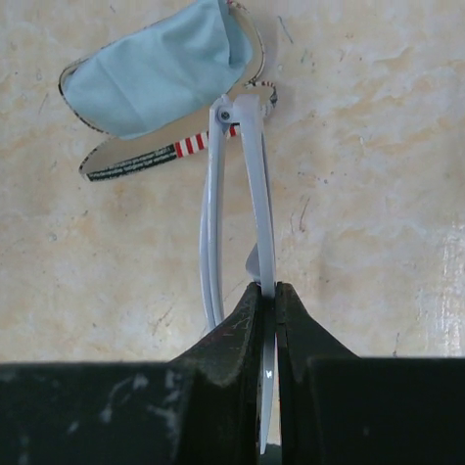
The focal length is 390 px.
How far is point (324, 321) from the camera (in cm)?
29.8
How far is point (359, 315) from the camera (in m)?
0.292
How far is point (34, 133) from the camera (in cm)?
34.6
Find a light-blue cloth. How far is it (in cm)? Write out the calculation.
Position in the image: (167, 70)
Edges: (79, 115), (242, 32)
Size in pixels = √((242 - 79)² + (115 - 32)²) = 183 px
Physical size ≈ 13.7 cm
Distance from the camera = focal length × physical size / size in pixels = 390 × 13.7 / 183 = 29.2 cm
